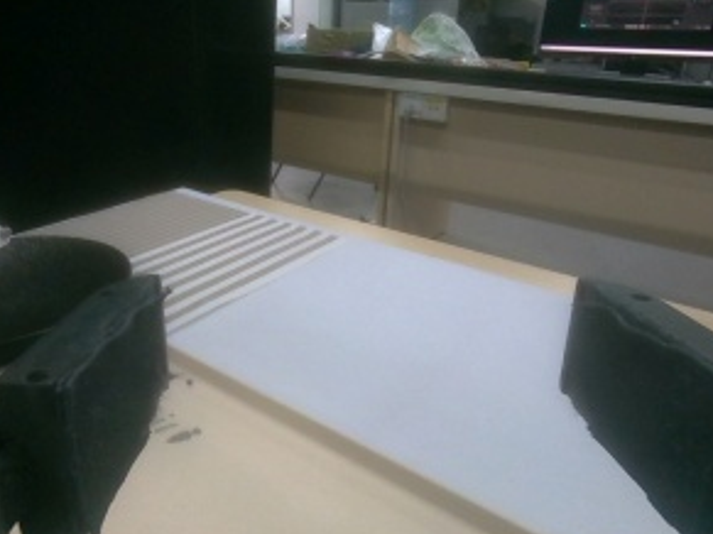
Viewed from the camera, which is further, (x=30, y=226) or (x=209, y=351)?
(x=30, y=226)

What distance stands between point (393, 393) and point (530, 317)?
0.554 ft

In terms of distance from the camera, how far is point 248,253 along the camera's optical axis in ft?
1.751

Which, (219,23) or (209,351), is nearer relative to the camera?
(209,351)

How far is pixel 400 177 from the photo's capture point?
1175 millimetres

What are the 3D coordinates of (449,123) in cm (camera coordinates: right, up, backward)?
(18.4, 28.7, -108.4)

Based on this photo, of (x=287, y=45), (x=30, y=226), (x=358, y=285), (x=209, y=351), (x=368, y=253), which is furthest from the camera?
(x=287, y=45)

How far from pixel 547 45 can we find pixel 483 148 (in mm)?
398

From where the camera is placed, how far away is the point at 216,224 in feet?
1.968

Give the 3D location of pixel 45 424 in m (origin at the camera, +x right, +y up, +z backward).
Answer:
(-0.036, -0.018, -0.058)

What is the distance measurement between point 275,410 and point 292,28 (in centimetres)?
191.0

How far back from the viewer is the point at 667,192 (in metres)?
0.934

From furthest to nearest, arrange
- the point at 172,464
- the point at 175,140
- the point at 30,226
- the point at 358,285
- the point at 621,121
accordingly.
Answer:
the point at 621,121 > the point at 175,140 > the point at 30,226 > the point at 358,285 > the point at 172,464

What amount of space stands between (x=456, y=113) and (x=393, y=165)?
17.2 cm

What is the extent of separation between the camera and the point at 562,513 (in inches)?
10.99

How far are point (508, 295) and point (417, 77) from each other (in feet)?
2.315

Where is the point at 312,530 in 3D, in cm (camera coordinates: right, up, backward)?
(-2.1, -12.5, -25.1)

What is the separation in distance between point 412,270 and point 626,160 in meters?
0.615

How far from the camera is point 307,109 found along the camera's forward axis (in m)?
1.238

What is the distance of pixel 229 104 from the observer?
882mm

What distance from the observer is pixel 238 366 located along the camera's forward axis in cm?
36.6

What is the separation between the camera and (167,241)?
547 millimetres

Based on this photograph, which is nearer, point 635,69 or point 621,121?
point 621,121
